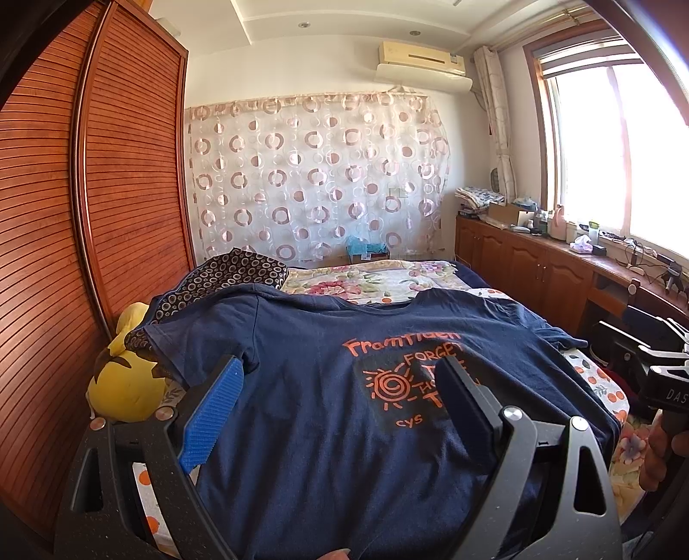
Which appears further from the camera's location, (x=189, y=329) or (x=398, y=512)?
(x=189, y=329)

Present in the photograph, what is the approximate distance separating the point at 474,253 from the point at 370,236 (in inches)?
35.07

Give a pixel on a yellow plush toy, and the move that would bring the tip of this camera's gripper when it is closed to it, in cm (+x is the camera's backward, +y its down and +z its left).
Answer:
[125, 383], offset (-27.8, 16.5, 45.3)

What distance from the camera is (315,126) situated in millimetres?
1809

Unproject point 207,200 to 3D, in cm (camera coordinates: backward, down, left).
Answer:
(-192.2, -73.0, 106.5)

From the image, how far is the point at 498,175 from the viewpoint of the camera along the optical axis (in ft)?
6.066

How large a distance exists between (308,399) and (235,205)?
2.034m

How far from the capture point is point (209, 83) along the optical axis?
153.8cm

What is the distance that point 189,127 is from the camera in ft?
5.439

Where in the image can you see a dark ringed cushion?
(232, 271)

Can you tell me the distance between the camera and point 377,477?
18.6cm

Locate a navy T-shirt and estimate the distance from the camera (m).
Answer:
[336, 387], 0.301 m

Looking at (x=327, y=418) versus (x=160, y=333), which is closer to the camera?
(x=327, y=418)

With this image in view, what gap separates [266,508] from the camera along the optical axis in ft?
0.519

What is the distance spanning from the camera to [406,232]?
2.177 meters

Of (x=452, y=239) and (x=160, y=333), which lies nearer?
(x=160, y=333)

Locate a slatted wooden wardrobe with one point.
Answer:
(86,206)

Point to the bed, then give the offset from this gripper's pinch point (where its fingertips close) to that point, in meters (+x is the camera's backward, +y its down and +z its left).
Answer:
[366, 275], offset (-1.292, -0.108, -0.158)

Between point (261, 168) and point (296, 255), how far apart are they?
78.0 centimetres

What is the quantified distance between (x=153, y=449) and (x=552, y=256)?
1.708 m

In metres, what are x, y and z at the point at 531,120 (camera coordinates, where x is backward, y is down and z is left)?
(-1.347, -1.330, -1.528)

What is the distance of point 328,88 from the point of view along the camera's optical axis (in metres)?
1.692
